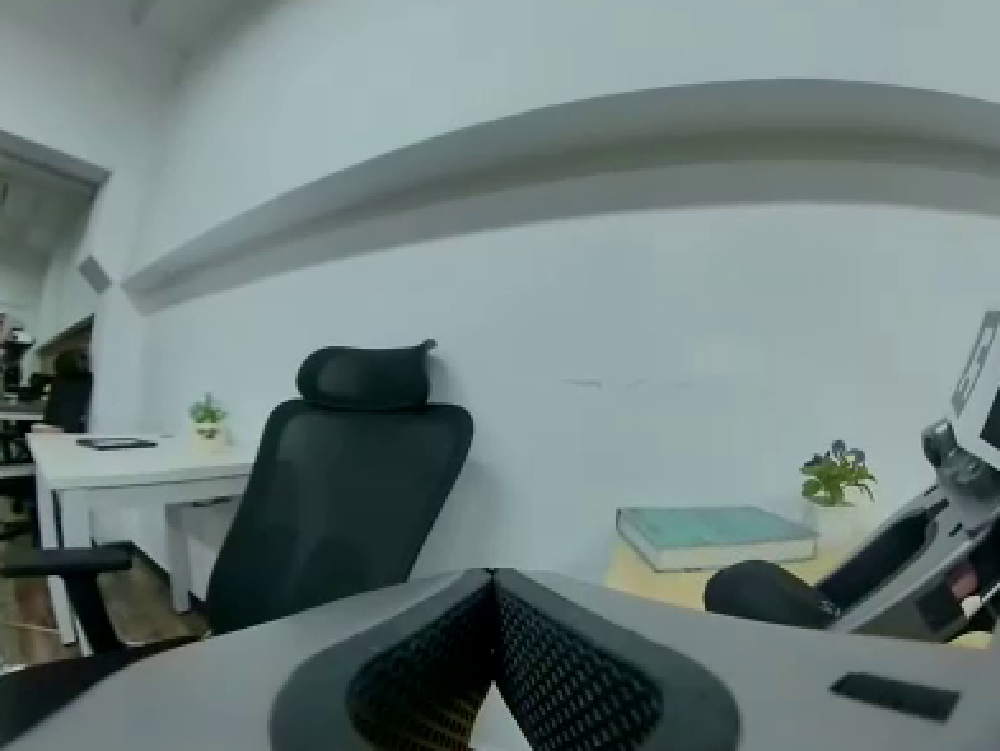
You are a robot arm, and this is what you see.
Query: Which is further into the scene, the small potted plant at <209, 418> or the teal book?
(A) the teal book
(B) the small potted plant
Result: (B) the small potted plant
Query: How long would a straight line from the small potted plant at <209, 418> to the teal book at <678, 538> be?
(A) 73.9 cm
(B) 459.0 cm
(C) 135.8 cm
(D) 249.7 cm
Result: (C) 135.8 cm
